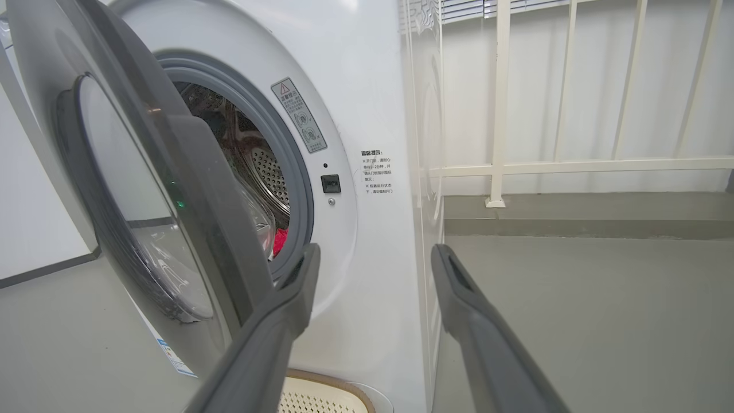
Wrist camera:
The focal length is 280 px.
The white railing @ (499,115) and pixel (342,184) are 98.4 cm apart.
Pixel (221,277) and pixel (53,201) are 189.9 cm apart.
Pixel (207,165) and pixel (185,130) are 2.3 cm apart.
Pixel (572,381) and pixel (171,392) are 89.9 cm apart.
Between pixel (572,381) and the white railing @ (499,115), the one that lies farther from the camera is the white railing @ (499,115).
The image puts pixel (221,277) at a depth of 17.3 cm.
